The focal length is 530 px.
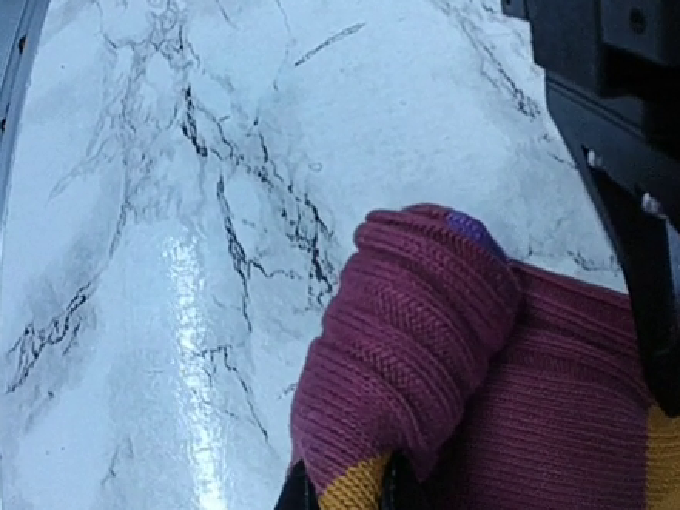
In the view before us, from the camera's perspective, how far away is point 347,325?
0.098 metres

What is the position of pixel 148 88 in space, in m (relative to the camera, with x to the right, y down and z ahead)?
(-0.067, -0.058, 0.172)

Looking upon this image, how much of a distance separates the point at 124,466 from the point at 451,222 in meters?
0.103

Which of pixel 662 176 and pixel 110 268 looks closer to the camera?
pixel 662 176

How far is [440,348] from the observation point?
3.93 inches

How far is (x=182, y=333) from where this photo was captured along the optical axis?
0.137 meters

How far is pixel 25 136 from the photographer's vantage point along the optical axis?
0.564ft

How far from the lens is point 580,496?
0.344 feet

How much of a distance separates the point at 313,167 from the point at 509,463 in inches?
3.76

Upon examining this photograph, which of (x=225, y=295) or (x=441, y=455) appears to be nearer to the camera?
(x=441, y=455)

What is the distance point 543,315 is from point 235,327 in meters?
0.078

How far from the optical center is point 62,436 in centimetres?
13.0

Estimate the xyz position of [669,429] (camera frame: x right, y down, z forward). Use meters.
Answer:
(0.078, 0.043, 0.106)

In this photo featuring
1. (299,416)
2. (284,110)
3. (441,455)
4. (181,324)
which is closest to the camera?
(299,416)

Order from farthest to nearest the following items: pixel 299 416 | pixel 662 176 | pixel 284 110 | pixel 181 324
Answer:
pixel 284 110
pixel 181 324
pixel 299 416
pixel 662 176

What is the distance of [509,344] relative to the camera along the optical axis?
120 millimetres

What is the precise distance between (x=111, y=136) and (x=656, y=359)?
17.4 cm

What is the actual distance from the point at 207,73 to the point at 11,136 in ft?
0.273

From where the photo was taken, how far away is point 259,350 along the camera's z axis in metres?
0.134

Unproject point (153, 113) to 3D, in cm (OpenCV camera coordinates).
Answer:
(-6.3, -4.7, 16.7)

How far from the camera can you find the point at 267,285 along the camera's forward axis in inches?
5.51

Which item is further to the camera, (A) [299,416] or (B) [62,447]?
(B) [62,447]

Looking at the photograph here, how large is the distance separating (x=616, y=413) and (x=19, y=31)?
27.0 cm
